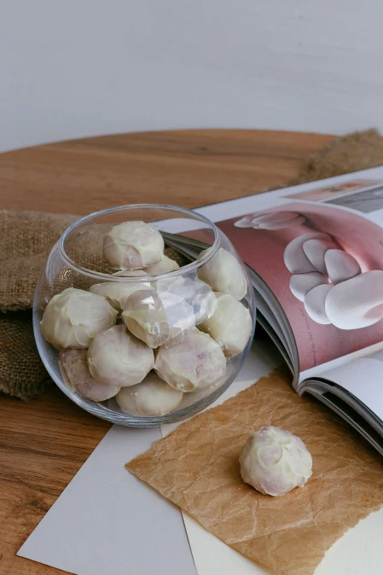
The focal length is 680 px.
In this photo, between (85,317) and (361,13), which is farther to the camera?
(361,13)

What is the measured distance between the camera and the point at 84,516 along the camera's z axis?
497 mm

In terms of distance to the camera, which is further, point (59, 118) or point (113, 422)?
point (59, 118)

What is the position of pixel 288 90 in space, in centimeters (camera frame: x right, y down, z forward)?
(28, -57, 195)

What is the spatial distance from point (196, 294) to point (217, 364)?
2.2 inches

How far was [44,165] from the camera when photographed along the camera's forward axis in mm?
1071

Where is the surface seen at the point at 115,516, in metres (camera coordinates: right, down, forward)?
(-0.06, 0.17, 0.50)

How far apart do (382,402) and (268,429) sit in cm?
10

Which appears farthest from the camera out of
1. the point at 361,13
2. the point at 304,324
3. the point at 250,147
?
the point at 361,13

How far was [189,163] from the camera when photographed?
1.07 m

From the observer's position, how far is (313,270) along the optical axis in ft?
2.16

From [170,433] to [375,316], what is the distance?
0.23 metres

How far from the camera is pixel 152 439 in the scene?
56 centimetres

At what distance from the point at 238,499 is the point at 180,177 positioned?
2.01 feet

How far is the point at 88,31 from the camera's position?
1908mm

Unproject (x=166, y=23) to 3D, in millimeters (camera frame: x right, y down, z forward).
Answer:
(-69, -740, 1893)

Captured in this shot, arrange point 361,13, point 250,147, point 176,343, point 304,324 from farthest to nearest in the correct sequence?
point 361,13
point 250,147
point 304,324
point 176,343

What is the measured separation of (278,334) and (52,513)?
0.83 feet

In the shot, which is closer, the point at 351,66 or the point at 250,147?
the point at 250,147

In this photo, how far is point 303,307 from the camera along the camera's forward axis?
629mm

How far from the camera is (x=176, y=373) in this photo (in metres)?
0.50

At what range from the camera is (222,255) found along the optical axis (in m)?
0.55

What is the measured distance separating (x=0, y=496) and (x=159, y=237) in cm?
24
